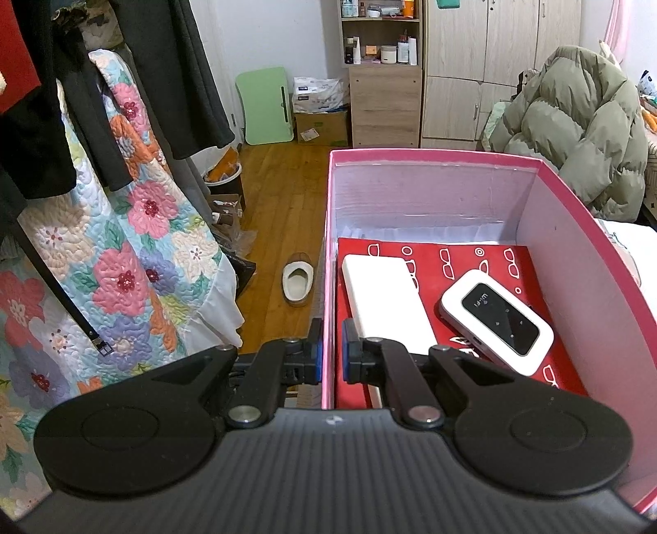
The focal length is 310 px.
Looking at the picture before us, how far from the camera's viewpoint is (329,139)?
78.96 inches

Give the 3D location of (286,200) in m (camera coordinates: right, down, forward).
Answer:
(-0.246, -0.304, 1.625)

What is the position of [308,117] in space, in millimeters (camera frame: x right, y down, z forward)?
(-164, -928, 1908)

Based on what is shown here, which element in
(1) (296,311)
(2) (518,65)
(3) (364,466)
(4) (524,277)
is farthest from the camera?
(2) (518,65)

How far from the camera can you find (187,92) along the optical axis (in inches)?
24.31

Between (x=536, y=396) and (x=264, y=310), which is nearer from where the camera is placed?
(x=536, y=396)

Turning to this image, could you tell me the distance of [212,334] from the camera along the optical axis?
0.893 meters

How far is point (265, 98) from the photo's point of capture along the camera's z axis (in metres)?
1.966

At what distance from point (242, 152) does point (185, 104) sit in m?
1.569

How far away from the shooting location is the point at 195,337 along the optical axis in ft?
2.757

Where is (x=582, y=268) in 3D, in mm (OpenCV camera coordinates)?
(199, 10, 186)

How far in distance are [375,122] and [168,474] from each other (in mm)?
1996

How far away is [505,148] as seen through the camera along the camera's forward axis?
1.069 meters

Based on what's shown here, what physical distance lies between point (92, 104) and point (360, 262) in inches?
27.73

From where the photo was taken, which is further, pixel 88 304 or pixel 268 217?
pixel 268 217

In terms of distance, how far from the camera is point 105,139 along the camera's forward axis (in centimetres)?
52.0

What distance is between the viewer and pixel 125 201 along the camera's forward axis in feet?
2.178

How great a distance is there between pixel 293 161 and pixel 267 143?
409mm

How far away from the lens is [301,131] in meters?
2.002

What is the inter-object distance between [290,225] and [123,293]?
997 millimetres

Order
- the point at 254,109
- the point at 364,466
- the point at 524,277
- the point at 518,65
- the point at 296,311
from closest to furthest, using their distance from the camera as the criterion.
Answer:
the point at 364,466 → the point at 524,277 → the point at 296,311 → the point at 518,65 → the point at 254,109

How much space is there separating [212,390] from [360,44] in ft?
6.606
